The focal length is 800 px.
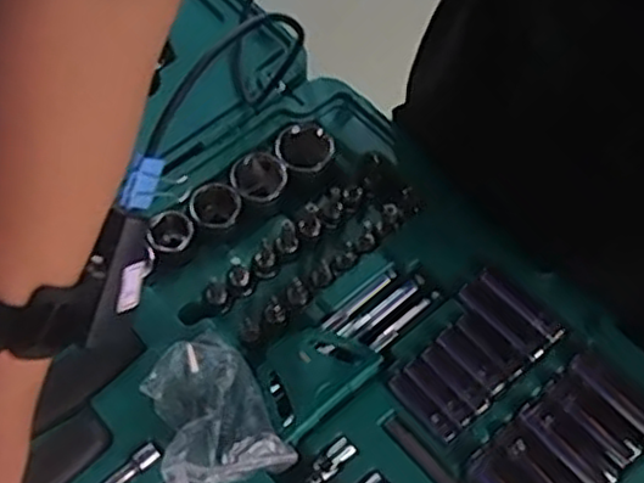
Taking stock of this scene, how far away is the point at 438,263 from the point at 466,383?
9.0 cm

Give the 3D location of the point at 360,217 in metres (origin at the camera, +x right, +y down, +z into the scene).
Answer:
(0.028, -0.017, 0.577)

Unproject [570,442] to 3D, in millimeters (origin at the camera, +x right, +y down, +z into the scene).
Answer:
(150, 122, 482)

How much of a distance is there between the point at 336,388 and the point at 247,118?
215mm

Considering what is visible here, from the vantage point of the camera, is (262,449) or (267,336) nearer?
(262,449)

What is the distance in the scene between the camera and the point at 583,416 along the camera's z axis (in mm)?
491

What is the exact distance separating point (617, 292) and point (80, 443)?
0.336 meters

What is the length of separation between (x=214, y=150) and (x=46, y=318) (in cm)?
27.0

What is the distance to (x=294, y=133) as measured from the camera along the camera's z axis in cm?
58.5

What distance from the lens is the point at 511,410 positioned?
484 millimetres

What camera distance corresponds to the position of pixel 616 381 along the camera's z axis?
0.495m

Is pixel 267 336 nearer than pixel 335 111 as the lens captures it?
Yes

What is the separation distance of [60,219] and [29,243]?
0.015m

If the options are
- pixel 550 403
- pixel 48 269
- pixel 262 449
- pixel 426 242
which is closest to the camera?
pixel 48 269

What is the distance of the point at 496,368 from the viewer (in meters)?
0.495

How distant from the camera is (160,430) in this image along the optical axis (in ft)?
1.544

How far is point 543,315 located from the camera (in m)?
0.511

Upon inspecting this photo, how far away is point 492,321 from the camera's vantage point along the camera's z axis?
20.06 inches

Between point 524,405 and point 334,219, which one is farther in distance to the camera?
point 334,219

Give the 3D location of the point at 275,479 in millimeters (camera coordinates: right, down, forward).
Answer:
(-27, 139, 459)

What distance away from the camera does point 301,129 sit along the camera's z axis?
1.921 ft

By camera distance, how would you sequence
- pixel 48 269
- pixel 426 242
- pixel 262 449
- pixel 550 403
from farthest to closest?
pixel 426 242 → pixel 550 403 → pixel 262 449 → pixel 48 269

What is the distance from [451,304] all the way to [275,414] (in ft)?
0.437
